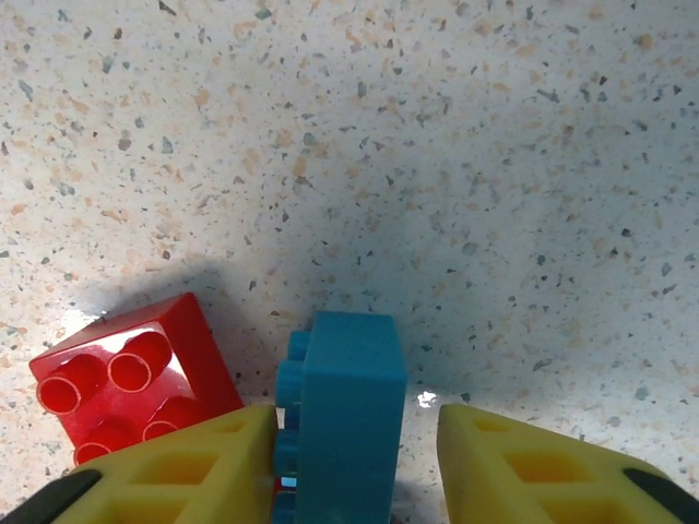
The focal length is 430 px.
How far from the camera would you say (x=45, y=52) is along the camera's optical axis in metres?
0.093

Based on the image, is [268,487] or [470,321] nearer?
[268,487]

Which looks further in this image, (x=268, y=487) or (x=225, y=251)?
(x=225, y=251)

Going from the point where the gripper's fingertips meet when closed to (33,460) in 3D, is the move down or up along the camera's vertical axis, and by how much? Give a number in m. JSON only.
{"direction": "down", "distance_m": 0.019}

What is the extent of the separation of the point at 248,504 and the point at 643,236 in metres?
0.104

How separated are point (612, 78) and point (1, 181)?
0.142 m

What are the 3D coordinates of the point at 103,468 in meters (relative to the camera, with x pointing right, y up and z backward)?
(-0.037, -0.030, -0.064)

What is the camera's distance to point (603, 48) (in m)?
0.093

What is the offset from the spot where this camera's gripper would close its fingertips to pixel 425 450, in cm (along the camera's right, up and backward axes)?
(1.9, -1.5, -2.3)

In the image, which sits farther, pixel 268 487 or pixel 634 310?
pixel 634 310

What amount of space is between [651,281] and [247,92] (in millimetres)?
107

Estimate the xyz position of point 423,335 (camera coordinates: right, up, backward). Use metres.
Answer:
(0.018, -0.018, -0.108)

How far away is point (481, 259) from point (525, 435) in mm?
43

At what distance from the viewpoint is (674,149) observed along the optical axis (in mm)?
98

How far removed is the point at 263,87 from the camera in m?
0.095

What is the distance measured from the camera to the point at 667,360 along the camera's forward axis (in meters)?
0.110

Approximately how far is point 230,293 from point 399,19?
0.073 metres

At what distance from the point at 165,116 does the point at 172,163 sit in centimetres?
1.0

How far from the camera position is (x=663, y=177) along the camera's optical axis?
99 millimetres

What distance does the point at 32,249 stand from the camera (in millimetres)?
103

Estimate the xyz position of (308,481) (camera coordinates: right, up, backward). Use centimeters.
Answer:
(-0.8, -3.9, -7.8)

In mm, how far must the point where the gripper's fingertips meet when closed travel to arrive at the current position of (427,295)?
35

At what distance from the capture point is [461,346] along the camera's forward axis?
109 mm

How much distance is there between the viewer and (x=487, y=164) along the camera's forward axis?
99 millimetres

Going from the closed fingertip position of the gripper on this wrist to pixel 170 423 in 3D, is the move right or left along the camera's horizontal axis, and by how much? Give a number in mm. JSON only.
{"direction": "left", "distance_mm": 39}
